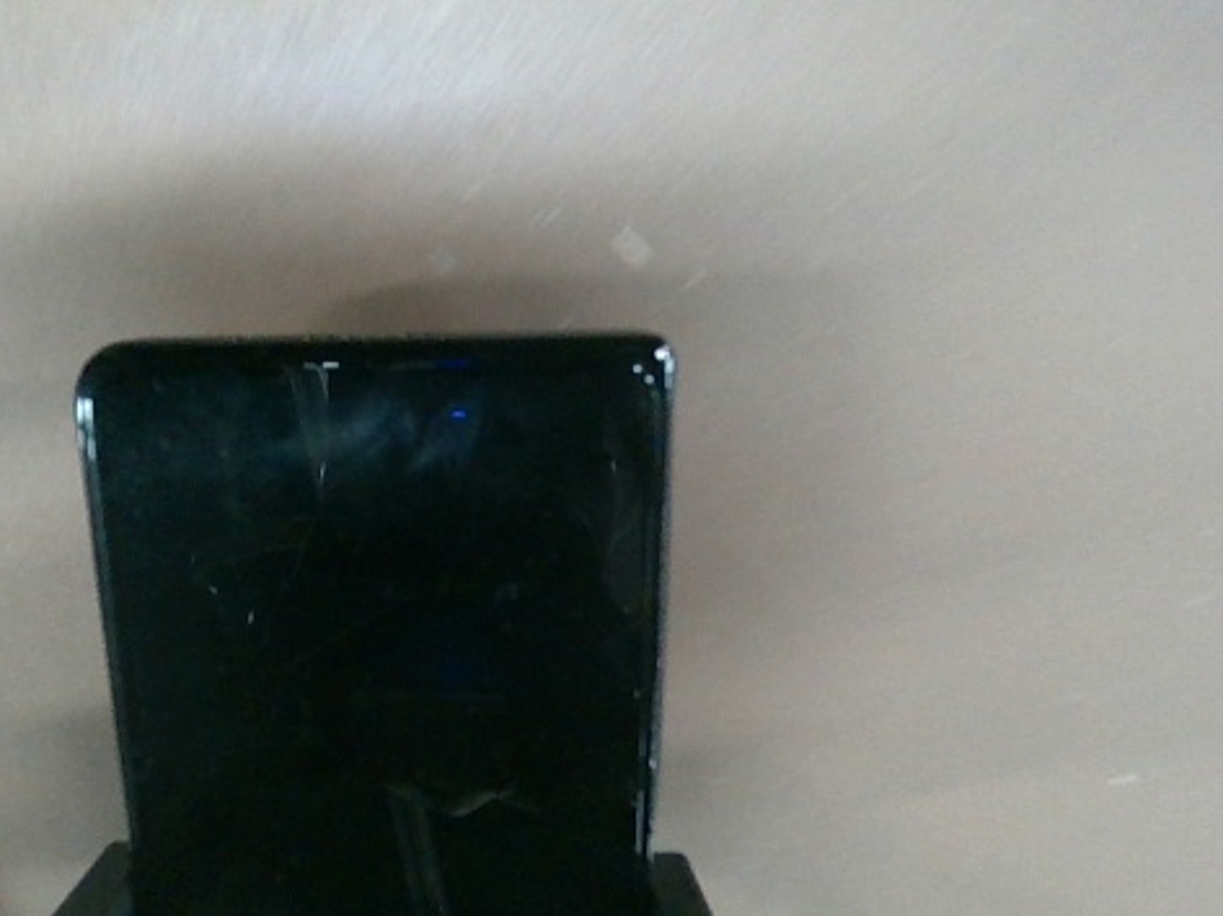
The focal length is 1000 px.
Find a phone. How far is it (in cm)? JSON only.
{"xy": [381, 547], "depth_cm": 12.1}
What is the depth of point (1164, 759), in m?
0.18
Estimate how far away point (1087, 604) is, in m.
0.17
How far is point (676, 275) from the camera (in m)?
0.15
